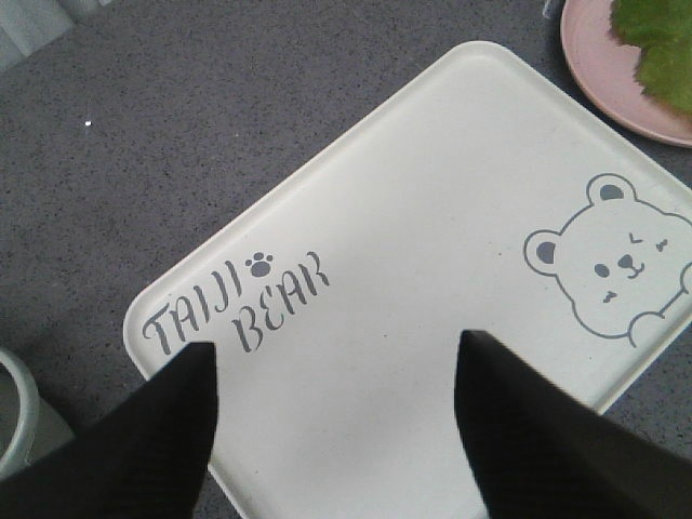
The range from the camera to point [112, 162] is 18 inches.
The range from the camera to point [125, 346] is 15 inches.
The range from the camera to point [509, 164] is 16 inches.
The range from the camera to point [238, 427] is 14 inches.
